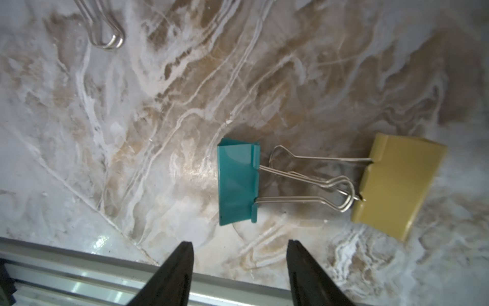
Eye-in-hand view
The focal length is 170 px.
> From the viewpoint of someone standing in front of the camera but facing toward the lens, on which side, left or right, does the teal clip near <236, 182> sit relative to the yellow clip near <397, 185>?
(A) left (B) right
(B)
> Sweeping your eyes across this photo in one direction, from which side, left or right, should you start so that the yellow clip near <397, 185> is seen before the teal clip near <236, 182>?
(A) right (B) left
(A)
